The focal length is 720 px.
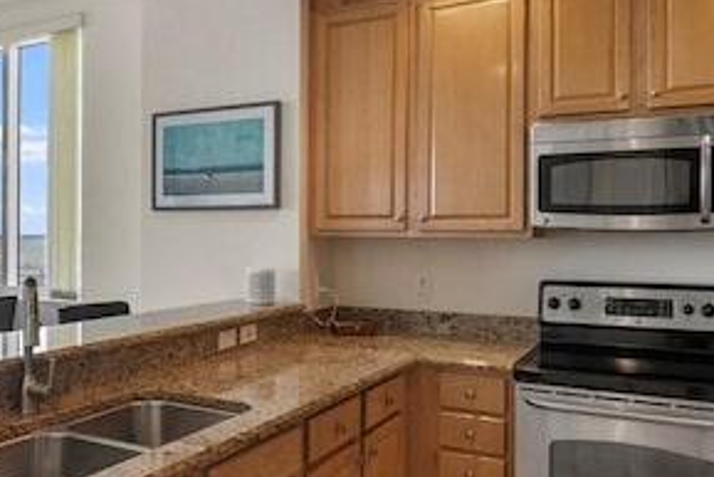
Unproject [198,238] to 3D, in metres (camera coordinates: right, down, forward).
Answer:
(-0.80, 0.00, 3.55)

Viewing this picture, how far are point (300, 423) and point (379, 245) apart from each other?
1.60 meters

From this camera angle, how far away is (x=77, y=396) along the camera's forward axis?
199 cm

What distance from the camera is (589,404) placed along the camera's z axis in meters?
2.57

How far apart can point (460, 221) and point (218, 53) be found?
1438mm

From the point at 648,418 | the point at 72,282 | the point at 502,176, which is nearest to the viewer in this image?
the point at 648,418

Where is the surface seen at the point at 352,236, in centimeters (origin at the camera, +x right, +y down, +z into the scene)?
(-4, -1, 342)

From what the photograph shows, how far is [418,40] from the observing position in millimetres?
3175

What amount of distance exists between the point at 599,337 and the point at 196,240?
6.15ft

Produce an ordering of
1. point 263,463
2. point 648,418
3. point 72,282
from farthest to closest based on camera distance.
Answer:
1. point 72,282
2. point 648,418
3. point 263,463

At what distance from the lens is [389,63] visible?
3231 millimetres

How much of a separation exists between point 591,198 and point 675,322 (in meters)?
0.58

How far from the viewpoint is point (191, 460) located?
1522 millimetres

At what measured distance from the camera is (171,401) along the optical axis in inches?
82.5

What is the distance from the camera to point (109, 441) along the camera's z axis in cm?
183

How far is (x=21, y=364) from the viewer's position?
71.7 inches

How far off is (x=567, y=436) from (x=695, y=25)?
1.52m

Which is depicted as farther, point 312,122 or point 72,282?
point 72,282

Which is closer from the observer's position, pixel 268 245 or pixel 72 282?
pixel 268 245

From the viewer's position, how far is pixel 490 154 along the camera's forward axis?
305cm

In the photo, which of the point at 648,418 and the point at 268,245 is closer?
the point at 648,418

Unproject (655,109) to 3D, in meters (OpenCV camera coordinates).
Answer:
(1.07, -0.47, 2.82)

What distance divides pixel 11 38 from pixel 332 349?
10.7 ft
